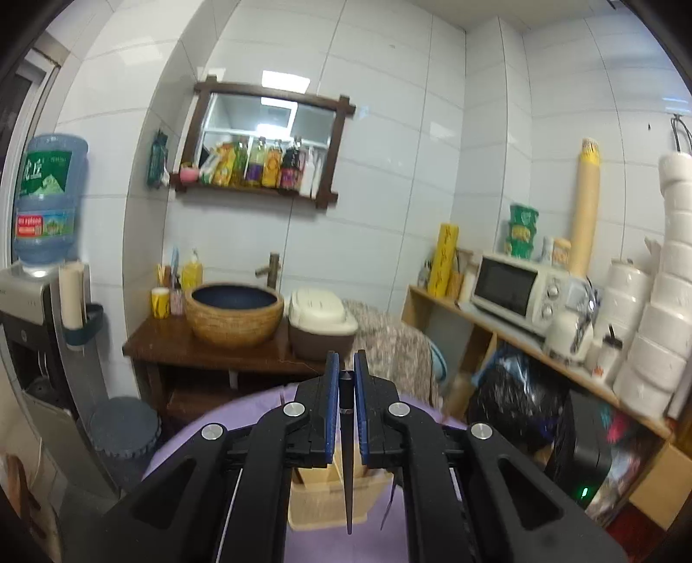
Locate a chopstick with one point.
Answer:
(347,468)

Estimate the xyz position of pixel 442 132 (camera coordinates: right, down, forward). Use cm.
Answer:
(55.3, -91.6, 126.7)

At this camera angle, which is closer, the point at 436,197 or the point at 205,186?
the point at 205,186

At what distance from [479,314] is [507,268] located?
227 millimetres

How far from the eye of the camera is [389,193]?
50.43 inches

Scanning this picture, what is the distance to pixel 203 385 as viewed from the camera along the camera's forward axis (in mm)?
981

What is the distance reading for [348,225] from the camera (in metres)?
1.262

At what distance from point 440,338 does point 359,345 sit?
2.153 ft

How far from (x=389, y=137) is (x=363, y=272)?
0.727 metres

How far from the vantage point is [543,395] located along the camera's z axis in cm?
65.8

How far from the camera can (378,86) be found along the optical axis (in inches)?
42.88

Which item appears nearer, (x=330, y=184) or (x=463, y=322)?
(x=330, y=184)

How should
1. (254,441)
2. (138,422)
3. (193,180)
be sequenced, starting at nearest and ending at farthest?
1. (254,441)
2. (138,422)
3. (193,180)

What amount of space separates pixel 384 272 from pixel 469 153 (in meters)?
0.868

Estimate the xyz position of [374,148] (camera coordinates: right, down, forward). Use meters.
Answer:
(0.136, -0.711, 1.187)

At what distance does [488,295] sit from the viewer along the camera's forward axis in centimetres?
103.0

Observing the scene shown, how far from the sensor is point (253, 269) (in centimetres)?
117.2

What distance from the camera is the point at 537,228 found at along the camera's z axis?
1094 mm
